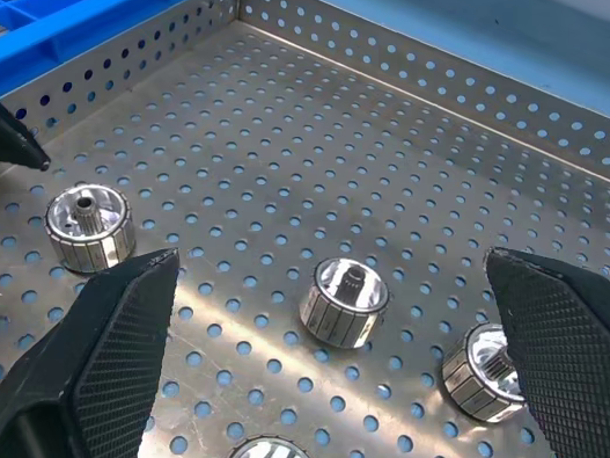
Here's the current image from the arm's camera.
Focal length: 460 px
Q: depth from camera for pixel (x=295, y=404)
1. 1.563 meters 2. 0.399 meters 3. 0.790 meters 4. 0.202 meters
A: 4.
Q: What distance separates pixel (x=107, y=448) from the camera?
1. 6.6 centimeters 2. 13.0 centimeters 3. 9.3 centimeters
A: 1.
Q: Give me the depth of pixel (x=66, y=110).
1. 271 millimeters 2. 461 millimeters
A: 1.
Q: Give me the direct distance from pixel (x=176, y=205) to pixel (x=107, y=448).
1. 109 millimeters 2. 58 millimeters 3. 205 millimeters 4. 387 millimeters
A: 3.
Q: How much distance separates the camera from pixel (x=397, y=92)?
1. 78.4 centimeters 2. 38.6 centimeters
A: 2.
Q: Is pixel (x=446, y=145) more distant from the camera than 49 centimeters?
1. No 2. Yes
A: 1.
